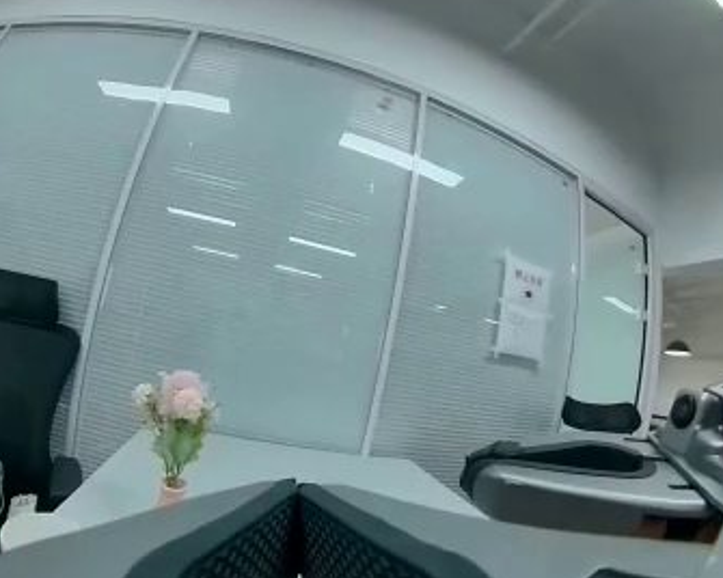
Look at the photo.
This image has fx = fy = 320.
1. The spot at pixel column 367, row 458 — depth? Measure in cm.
roughly 116.3 centimetres
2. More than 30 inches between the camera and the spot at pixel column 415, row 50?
yes
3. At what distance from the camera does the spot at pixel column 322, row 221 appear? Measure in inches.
roughly 49.4 inches
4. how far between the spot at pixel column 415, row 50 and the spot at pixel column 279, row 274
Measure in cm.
roughly 143.4 centimetres
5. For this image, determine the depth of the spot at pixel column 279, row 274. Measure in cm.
roughly 117.3 centimetres
